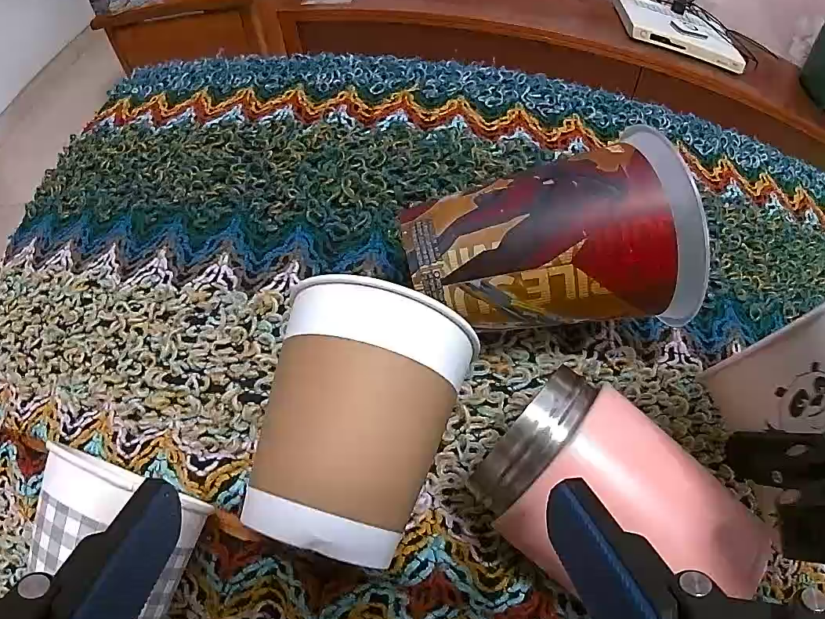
need width of the brown sleeved cup @ <377, 359>
No need to be exact. Tell me briefly.
6 cm

How long is it, the brown sleeved cup @ <377, 359>? No need to be exact. Tell me briefly.
8 cm or so.

Estimate the distance from the camera to the pink tumbler @ <577, 429>. No need to be exact. Tell me briefly.
Around 13 cm.

